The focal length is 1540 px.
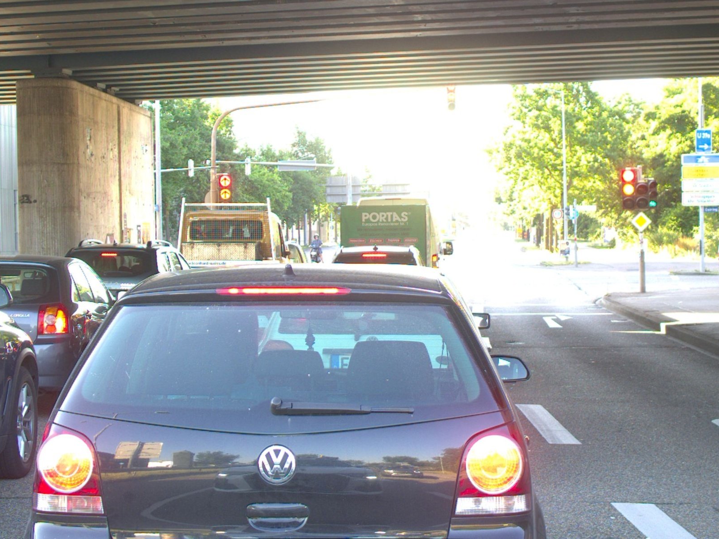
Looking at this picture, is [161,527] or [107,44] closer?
[161,527]

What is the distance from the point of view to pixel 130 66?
99.9 ft

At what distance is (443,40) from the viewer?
2927cm

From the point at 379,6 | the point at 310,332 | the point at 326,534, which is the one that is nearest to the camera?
the point at 326,534

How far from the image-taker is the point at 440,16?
2449 cm

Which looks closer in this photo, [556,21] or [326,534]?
[326,534]

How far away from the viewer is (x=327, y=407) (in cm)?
436

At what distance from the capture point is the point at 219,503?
4.33 meters

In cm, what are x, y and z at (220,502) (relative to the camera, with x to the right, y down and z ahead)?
(-39, 65, 431)

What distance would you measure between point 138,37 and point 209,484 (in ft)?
75.2

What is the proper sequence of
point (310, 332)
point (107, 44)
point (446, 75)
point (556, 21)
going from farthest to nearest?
point (446, 75), point (107, 44), point (556, 21), point (310, 332)

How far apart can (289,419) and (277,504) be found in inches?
10.0

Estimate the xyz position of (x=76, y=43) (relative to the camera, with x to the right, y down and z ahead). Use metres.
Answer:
(-4.99, -3.95, 26.99)

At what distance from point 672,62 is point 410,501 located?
28870 mm

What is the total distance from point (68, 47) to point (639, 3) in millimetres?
10424

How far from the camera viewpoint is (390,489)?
4.46 m

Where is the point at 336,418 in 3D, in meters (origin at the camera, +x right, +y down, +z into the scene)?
(-0.07, 0.43, 4.42)

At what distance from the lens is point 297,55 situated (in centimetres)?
2986

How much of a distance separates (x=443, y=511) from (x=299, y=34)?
2246 centimetres

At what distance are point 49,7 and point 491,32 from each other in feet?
25.9

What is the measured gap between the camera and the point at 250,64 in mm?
31076

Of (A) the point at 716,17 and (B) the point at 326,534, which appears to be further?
(A) the point at 716,17

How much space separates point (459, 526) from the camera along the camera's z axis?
14.5ft
